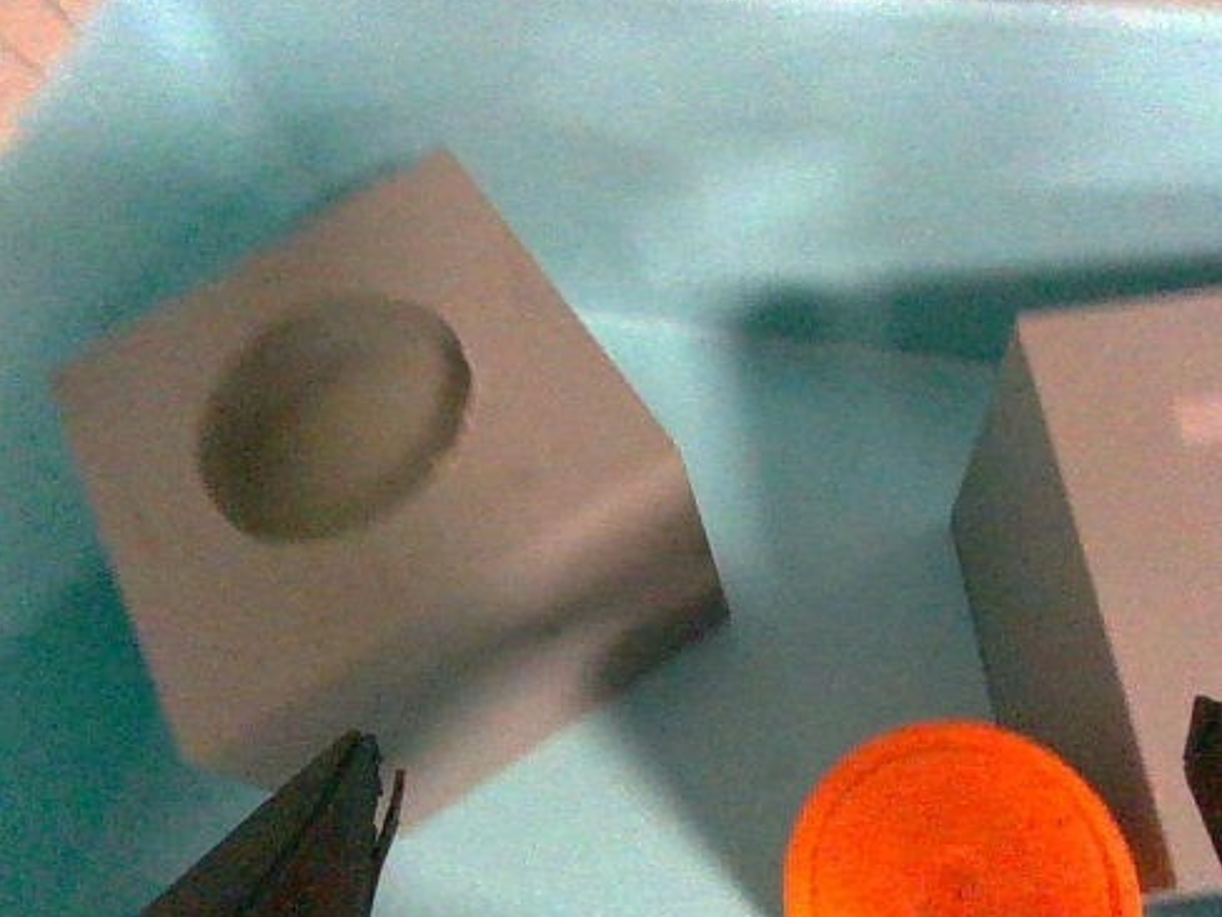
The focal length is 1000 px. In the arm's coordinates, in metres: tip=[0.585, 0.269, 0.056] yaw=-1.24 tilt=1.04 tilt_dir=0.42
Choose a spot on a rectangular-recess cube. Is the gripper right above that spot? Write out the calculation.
Rectangular-recess cube: pixel (1208, 504)
Spot straight below the gripper: (777, 906)
Offset right in the picture ≈ 0.068 m
Offset up in the picture ≈ 0.044 m
Picture right, in the arm's axes = (cos(yaw), sin(yaw)) = (cos(-1.24), sin(-1.24)) = (0.325, -0.946)
Picture up, in the arm's axes = (-sin(yaw), cos(yaw)) = (0.946, 0.325)
Move = offset right * picture right + offset up * picture up = 0.068 * (0.325, -0.946) + 0.044 * (0.946, 0.325) = (0.064, -0.050) m
Goal = tip + move = (0.585, 0.269) + (0.064, -0.050) = (0.649, 0.219) m
Distance to move = sqrt(0.064^2 + (-0.050)^2) = 0.081 m
Lined up (within 0.02 m)? 0.081 >= 0.02, so no
